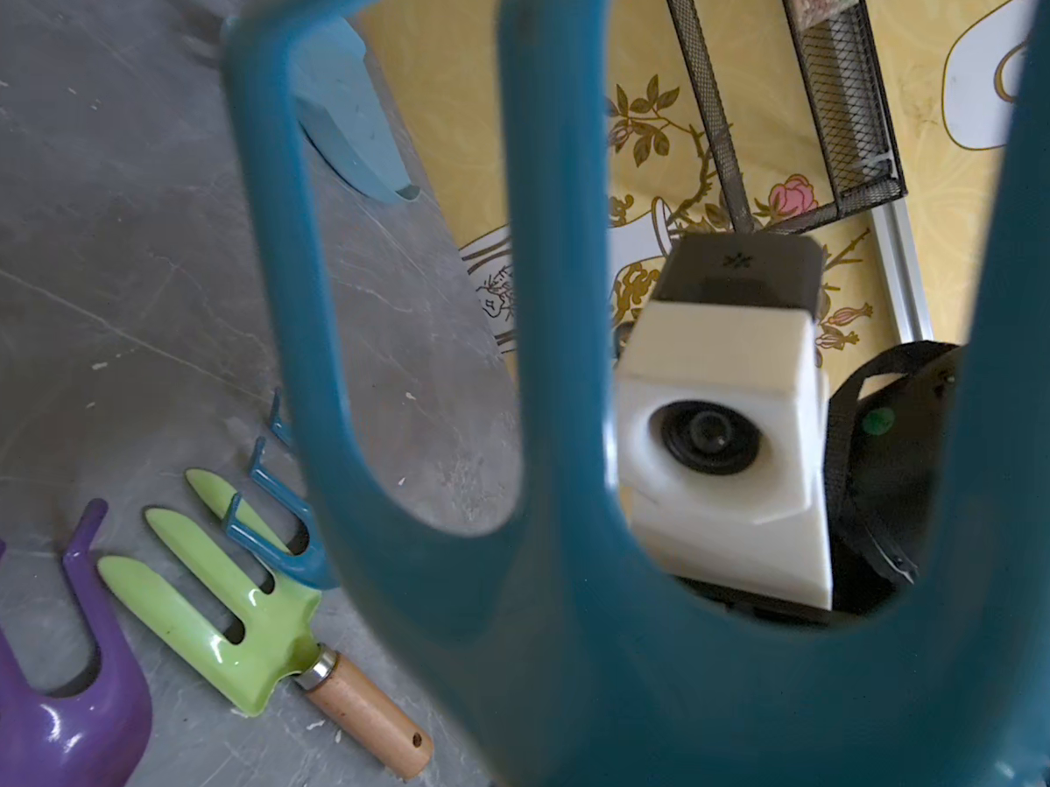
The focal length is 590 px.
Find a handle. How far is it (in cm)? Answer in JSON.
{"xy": [341, 691], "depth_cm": 29.2}
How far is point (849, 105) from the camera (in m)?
0.484
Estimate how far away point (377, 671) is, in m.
0.341
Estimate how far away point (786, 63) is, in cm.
55.0
